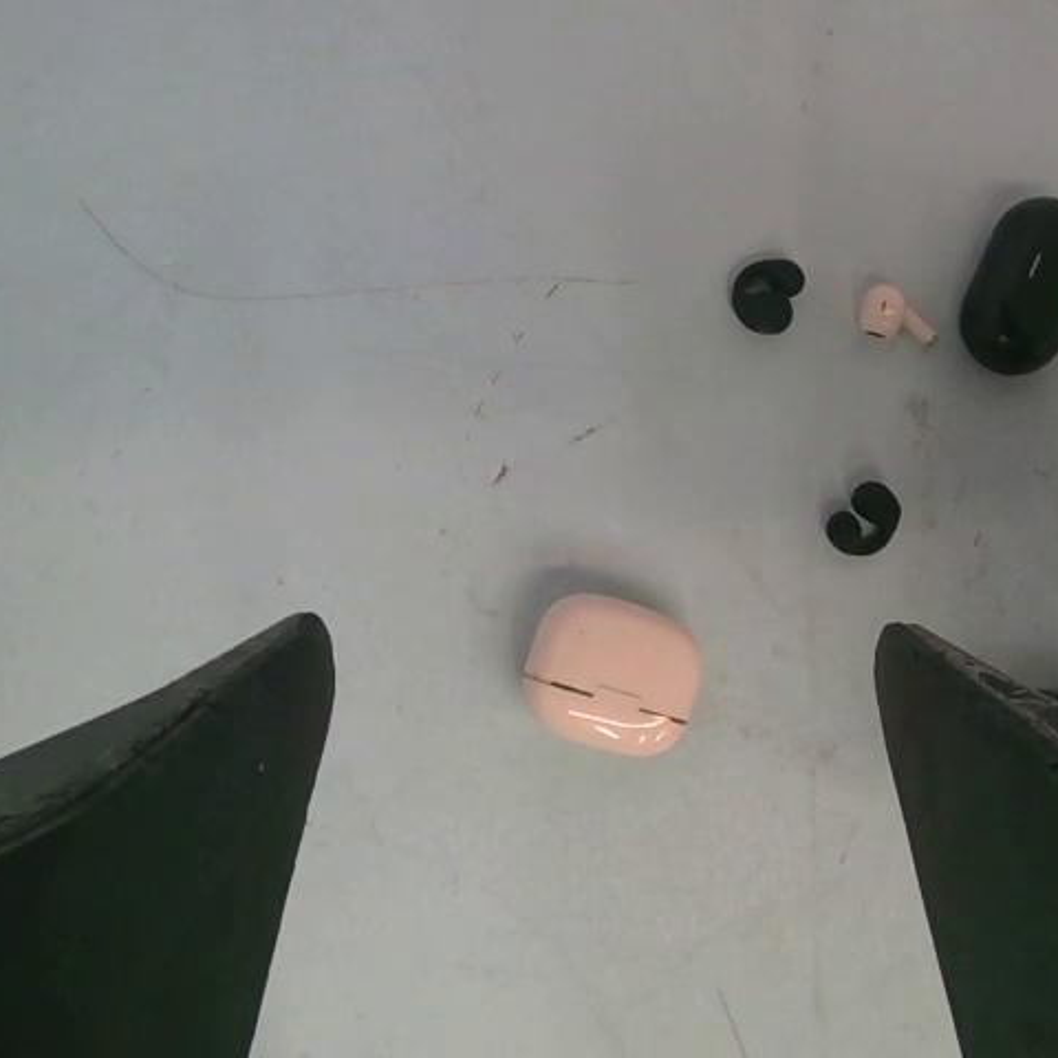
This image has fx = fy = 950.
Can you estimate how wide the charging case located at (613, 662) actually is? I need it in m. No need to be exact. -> 0.05 meters
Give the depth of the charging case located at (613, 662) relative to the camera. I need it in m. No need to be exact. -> 0.28 meters
